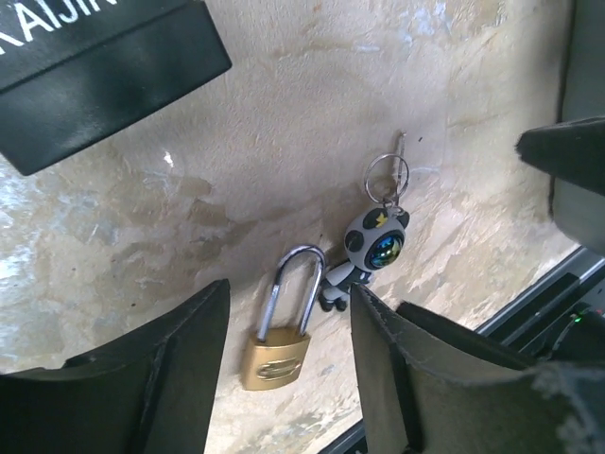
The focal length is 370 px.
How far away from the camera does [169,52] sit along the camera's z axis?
8.5 centimetres

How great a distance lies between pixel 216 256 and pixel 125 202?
4.0 centimetres

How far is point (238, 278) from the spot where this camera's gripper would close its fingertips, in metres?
0.022

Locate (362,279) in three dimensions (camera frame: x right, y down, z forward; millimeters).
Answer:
(24, 22, 167)

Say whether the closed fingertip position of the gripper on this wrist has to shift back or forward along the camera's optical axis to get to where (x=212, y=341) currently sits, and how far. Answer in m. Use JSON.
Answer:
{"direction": "back", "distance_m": 0.026}

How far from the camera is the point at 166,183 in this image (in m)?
0.123

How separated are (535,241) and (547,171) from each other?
15.6cm

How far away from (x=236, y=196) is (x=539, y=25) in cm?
17.1

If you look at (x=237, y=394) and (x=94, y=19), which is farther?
(x=237, y=394)

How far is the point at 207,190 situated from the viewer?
0.429 feet

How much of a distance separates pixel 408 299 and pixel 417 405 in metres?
0.167

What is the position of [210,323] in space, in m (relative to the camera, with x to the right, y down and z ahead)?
(-0.032, 0.030, 0.119)

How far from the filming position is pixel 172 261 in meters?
0.135

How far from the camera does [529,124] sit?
0.209 meters

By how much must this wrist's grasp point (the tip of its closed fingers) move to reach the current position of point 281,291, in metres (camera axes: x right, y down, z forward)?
(-0.004, 0.004, 0.020)

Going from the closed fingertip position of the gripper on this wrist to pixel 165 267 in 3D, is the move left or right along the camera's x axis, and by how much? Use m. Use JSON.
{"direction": "left", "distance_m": 0.044}

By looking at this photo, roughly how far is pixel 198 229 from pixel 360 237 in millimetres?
65

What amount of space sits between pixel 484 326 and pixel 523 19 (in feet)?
0.710

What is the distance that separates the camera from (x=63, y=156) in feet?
0.271

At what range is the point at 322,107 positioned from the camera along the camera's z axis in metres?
0.140

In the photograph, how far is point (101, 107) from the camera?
0.268 feet

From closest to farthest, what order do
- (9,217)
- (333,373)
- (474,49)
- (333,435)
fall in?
1. (9,217)
2. (474,49)
3. (333,373)
4. (333,435)

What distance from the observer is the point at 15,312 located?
0.116 m

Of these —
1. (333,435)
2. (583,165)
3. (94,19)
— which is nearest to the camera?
(94,19)

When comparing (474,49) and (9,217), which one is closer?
(9,217)

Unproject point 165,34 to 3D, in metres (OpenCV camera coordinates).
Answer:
(-0.032, -0.044, 0.083)

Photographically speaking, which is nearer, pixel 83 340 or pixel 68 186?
pixel 68 186
